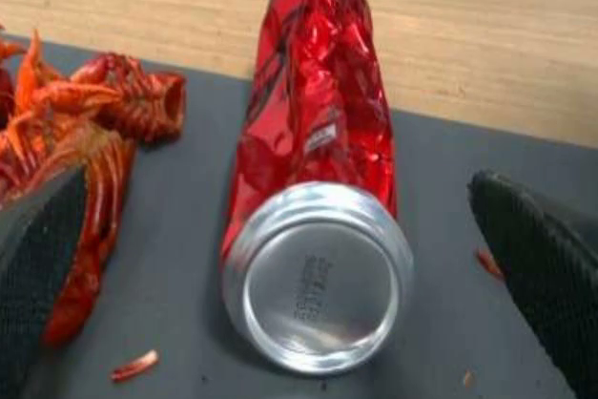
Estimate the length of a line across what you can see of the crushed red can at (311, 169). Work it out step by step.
True size ≈ 5.7 cm
Edge pixels: (234, 174), (394, 165)
Size in the image = √((394 - 234)² + (174 - 165)²) = 160 px
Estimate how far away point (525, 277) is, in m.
0.099
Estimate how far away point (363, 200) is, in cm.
12.1
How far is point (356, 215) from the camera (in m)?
0.119
